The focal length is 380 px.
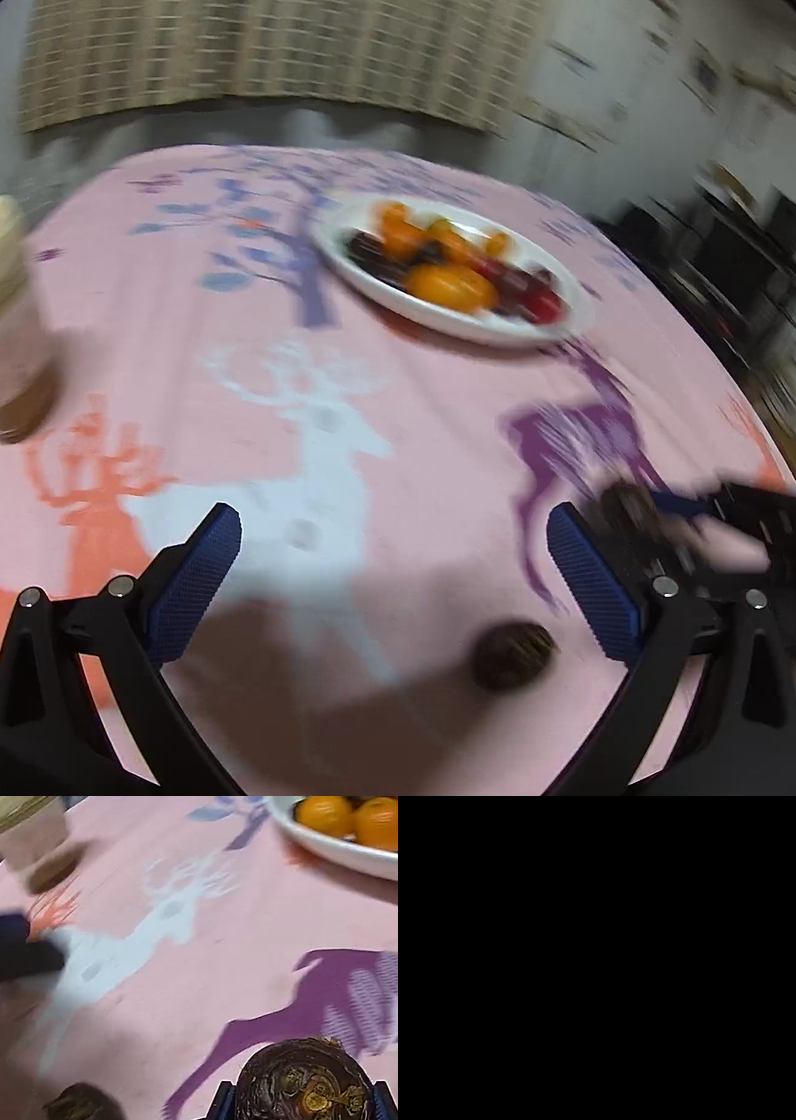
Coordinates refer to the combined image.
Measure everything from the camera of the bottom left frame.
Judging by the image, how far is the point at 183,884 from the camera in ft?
0.89

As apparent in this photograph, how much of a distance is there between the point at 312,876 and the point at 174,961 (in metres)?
0.10

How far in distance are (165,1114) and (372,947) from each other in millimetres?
128

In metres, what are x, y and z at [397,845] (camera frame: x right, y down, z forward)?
(0.119, -0.074, 0.207)

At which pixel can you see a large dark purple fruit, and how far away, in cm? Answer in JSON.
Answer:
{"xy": [303, 1107], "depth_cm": 9.5}

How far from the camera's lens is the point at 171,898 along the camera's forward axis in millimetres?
265

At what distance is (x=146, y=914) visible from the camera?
0.26 metres

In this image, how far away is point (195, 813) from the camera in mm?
365

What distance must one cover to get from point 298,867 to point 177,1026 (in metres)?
0.14

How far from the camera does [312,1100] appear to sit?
9.6 cm

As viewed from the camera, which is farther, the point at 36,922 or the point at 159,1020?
the point at 36,922

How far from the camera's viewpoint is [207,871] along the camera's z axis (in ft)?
0.90

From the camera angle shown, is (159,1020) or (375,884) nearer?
(159,1020)

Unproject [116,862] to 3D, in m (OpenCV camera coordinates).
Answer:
(-0.079, -0.087, 0.338)

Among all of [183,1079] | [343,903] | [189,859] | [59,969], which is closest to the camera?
[59,969]

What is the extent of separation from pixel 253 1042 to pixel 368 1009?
0.175 feet

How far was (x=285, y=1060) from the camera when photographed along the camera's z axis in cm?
10.6

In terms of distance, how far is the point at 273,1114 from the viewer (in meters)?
0.10
